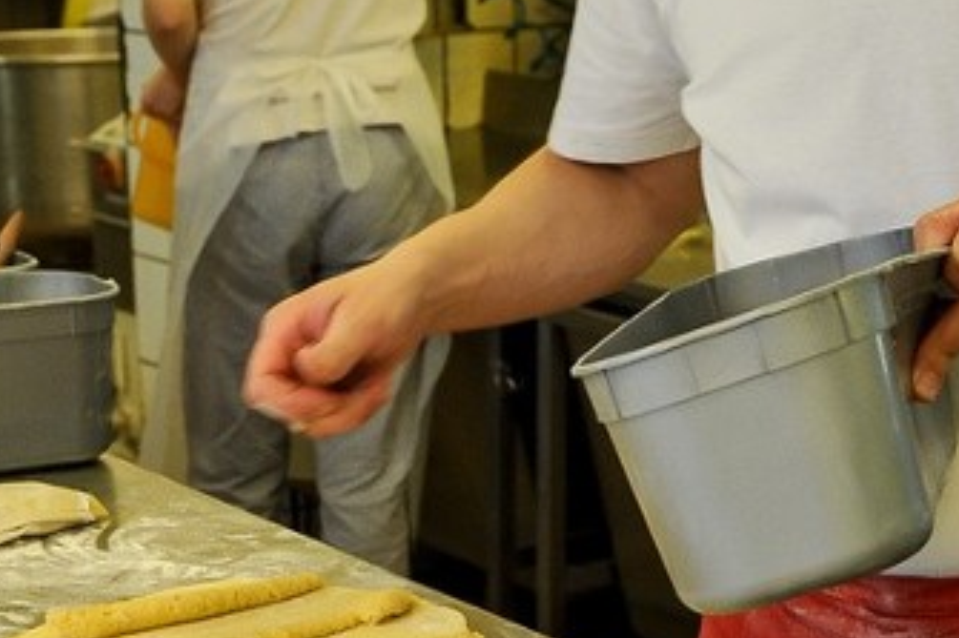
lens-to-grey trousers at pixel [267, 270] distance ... 4.24 metres
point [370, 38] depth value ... 4.16 metres
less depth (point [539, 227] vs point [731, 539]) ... point [731, 539]
